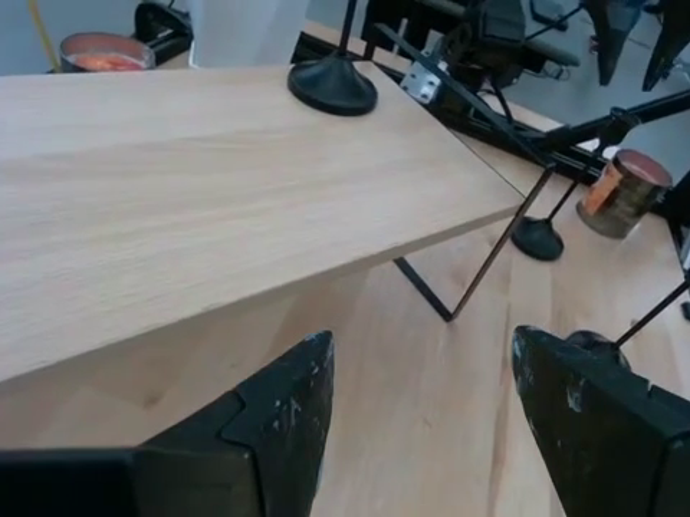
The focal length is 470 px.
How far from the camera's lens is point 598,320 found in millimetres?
469

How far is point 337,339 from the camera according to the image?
15.03 inches

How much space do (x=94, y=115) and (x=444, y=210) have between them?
0.691ft

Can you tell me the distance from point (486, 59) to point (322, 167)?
1.458 feet

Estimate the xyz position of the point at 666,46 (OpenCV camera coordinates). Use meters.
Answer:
(0.278, -0.184, 0.382)

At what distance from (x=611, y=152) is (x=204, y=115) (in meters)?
0.67

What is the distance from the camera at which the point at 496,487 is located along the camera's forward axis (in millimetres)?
324

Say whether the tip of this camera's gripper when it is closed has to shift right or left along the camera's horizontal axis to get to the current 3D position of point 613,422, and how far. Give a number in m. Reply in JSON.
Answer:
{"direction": "right", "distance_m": 0.022}

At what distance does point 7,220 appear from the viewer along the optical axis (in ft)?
0.69

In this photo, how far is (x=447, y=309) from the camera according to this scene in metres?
0.43

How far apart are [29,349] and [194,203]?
100 millimetres

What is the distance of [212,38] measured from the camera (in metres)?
0.53

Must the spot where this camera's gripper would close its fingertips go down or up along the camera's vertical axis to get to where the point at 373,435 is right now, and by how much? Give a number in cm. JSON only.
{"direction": "down", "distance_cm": 10.7}

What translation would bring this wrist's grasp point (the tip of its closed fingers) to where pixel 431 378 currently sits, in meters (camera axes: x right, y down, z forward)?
(0.054, 0.078, 0.268)

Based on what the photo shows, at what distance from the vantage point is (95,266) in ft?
0.67

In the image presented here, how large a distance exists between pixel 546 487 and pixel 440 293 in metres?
0.18

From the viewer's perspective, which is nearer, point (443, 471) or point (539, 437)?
point (539, 437)

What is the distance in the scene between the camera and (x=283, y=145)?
295mm

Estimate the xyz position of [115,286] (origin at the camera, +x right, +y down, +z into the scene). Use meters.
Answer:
(-0.094, 0.012, 0.199)

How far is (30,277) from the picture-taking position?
0.19 meters

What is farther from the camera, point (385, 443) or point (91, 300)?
point (385, 443)

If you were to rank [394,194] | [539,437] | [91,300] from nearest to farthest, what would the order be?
[539,437]
[91,300]
[394,194]

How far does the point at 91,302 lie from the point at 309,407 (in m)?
0.14

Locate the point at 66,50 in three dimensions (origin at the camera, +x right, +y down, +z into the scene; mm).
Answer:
(-248, -186, 434)

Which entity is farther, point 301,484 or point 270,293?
point 270,293

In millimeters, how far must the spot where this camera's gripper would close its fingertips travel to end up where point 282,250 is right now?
137

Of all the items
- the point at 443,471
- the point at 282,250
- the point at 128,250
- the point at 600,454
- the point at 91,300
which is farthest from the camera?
the point at 443,471
